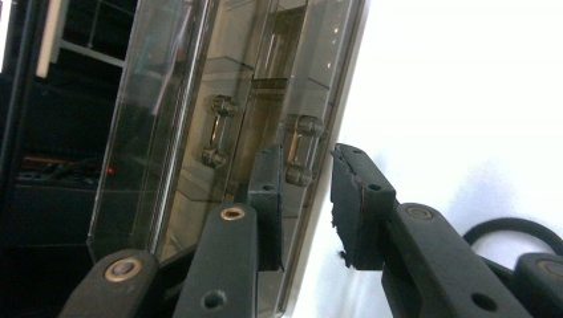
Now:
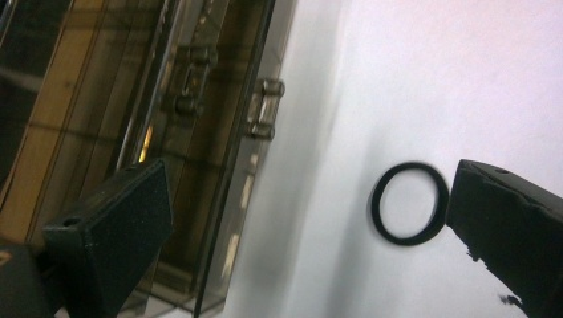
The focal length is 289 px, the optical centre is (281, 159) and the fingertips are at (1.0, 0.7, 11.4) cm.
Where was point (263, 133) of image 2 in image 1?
[293, 177]
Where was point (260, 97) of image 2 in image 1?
[295, 135]
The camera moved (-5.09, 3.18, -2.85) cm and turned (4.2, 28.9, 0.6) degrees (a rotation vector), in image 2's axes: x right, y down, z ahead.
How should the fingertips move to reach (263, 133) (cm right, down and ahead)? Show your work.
Same point in image 1: (293, 177)
Lens distortion: small
With the camera's turn undone = (293, 177) rotated by (-4.2, -28.9, -0.6) degrees = (137, 203)
Parallax in x = 137 - 263 = -126 px
Pixels from centre = 137 - 281 = -144 px
Depth = (focal length * move right - pixels from centre * move ahead) / parallax = (289 * (-5.09) - (-144) * (-2.85)) / (-126) = (-1471.01 - 410.4) / (-126) = -1881.41 / (-126) = 14.9 cm
Right of the camera = (x - centre x) * depth / focal length = (263 - 281) * 14.9 / 289 = -0.9 cm
Down from the camera = (y - centre y) * depth / focal length = (133 - 159) * 14.9 / 289 = -1.3 cm
Offset = (right, down, depth) - fingertips = (-0.9, -1.3, 14.9) - (1.0, 0.7, 11.4) = (-1.9, -2.0, 3.5) cm
Would the fingertips close on that exact spot? no
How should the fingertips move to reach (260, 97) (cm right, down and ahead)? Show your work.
Same point in image 1: (295, 135)
Lens distortion: small
With the camera's turn undone = (295, 135) rotated by (-4.2, -28.9, -0.6) degrees = (139, 156)
Parallax in x = 139 - 260 = -121 px
Pixels from centre = 139 - 281 = -142 px
Depth = (focal length * move right - pixels from centre * move ahead) / parallax = (289 * (-5.09) - (-142) * (-2.85)) / (-121) = (-1471.01 - 404.7) / (-121) = -1875.71 / (-121) = 15.5 cm
Right of the camera = (x - centre x) * depth / focal length = (260 - 281) * 15.5 / 289 = -1.1 cm
Down from the camera = (y - centre y) * depth / focal length = (97 - 159) * 15.5 / 289 = -3.3 cm
Offset = (right, down, depth) - fingertips = (-1.1, -3.3, 15.5) - (1.0, 0.7, 11.4) = (-2.1, -4.0, 4.1) cm
Would the fingertips close on that exact spot? no
